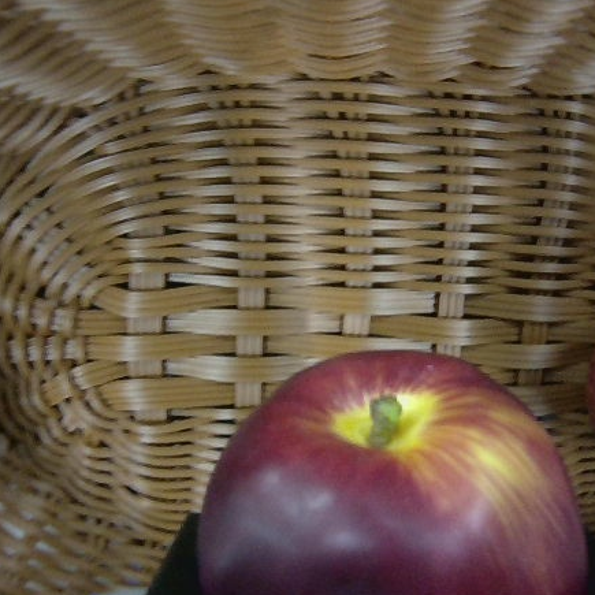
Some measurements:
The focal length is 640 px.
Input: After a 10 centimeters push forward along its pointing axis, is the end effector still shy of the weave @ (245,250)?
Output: no
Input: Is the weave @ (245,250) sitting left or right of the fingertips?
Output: left
